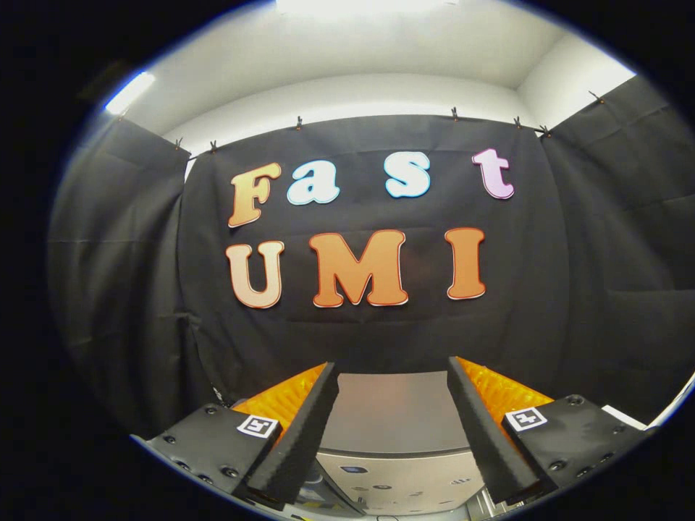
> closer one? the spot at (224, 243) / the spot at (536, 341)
The spot at (536, 341)
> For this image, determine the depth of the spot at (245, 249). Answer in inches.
39.1 inches
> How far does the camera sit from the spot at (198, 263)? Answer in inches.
40.4 inches
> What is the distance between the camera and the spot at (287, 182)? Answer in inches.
39.2 inches
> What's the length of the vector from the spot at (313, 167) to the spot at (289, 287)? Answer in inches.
24.2 inches
